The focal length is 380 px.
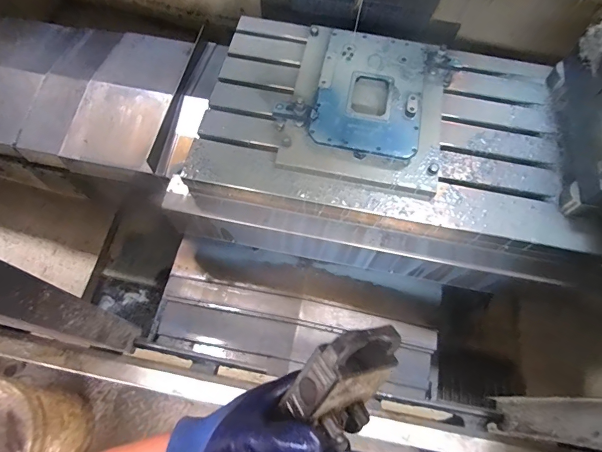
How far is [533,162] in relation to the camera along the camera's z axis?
3.138 ft

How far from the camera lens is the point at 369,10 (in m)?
1.494

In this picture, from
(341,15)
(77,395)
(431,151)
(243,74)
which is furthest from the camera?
(341,15)

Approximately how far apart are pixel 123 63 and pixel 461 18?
1.235 metres

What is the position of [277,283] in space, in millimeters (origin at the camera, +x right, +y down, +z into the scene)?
(-71, 176, 1168)

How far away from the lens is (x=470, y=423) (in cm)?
83.9

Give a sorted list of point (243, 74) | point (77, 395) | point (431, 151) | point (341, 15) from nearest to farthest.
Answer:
point (431, 151), point (243, 74), point (77, 395), point (341, 15)

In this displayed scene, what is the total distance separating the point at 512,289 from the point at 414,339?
1.428ft

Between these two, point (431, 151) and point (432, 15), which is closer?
point (431, 151)

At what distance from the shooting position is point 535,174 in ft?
3.102

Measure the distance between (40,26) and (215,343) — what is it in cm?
119.1

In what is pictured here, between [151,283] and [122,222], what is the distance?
0.250m

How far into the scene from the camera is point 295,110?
899 millimetres

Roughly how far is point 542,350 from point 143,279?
1405 millimetres

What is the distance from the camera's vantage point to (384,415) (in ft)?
2.713

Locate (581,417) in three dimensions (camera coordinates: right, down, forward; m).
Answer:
(0.444, 0.302, 0.599)

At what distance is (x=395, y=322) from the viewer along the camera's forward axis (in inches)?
45.29

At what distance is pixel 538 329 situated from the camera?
4.077 ft

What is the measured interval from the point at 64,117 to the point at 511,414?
1.386 metres

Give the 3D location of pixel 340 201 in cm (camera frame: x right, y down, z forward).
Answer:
(9.4, -5.9, 90.7)

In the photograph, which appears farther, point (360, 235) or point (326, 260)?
point (326, 260)

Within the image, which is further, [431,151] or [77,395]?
[77,395]

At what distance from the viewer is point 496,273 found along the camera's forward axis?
3.167 ft
